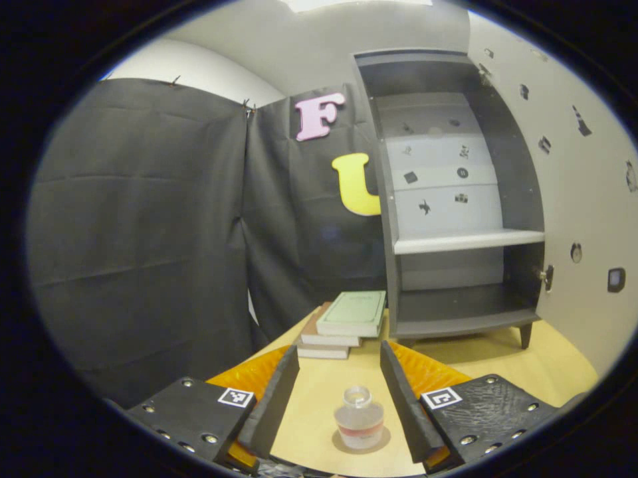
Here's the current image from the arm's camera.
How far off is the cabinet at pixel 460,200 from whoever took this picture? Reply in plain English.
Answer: The camera's distance to the cabinet at pixel 460,200 comes out to 58.5 centimetres.
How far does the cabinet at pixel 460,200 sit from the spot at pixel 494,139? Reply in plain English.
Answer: The cabinet at pixel 460,200 lies at a distance from the spot at pixel 494,139 of about 27.9 centimetres.
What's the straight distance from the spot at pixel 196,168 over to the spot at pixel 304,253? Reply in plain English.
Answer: The direct distance between the spot at pixel 196,168 and the spot at pixel 304,253 works out to 74.8 centimetres.
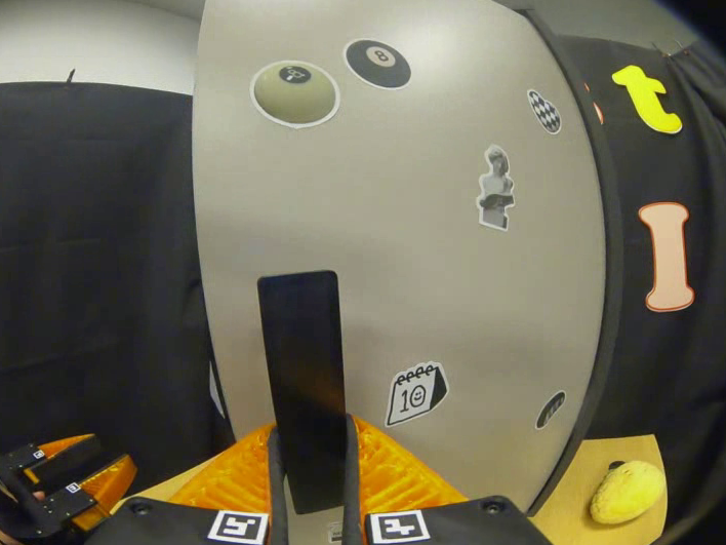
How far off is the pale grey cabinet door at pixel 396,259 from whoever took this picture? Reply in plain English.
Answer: The camera's distance to the pale grey cabinet door at pixel 396,259 comes out to 17.5 centimetres.
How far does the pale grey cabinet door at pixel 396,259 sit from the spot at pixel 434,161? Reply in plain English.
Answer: The pale grey cabinet door at pixel 396,259 lies at a distance from the spot at pixel 434,161 of about 7.2 centimetres.
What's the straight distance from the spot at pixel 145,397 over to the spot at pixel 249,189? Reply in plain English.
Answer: The direct distance between the spot at pixel 145,397 and the spot at pixel 249,189 works out to 56.3 centimetres.
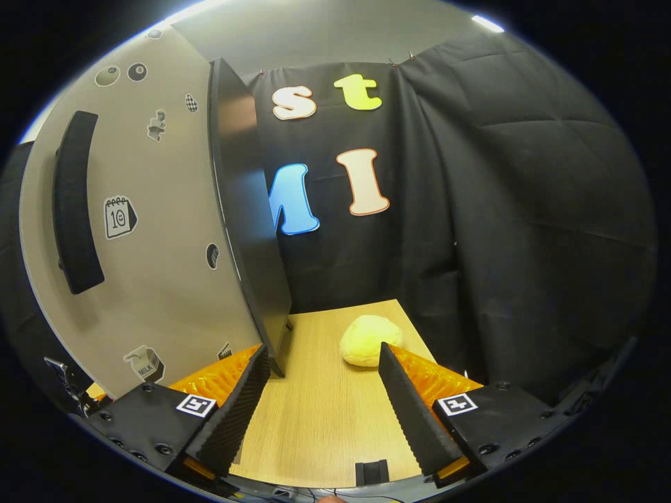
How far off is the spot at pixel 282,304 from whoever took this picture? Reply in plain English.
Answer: The camera's distance to the spot at pixel 282,304 comes out to 57.5 centimetres.
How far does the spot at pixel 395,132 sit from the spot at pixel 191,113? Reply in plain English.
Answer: The spot at pixel 395,132 lies at a distance from the spot at pixel 191,113 of about 77.5 centimetres.
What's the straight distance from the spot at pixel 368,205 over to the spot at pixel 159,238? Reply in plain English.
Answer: The direct distance between the spot at pixel 368,205 and the spot at pixel 159,238 works out to 72.6 centimetres.
